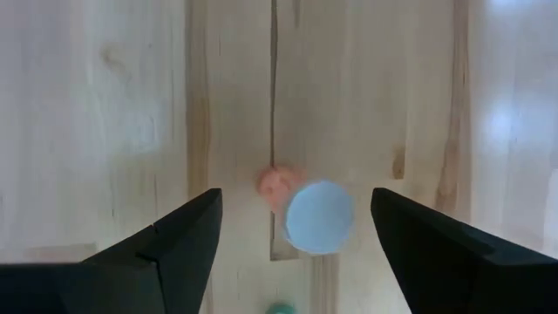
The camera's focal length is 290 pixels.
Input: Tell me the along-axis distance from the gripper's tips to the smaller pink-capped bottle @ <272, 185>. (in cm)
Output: Roughly 4.7 cm.
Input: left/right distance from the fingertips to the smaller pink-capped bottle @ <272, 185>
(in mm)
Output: For the smaller pink-capped bottle @ <272, 185>: 13 mm to the left.
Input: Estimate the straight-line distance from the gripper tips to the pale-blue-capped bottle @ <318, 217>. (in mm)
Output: 11 mm away.
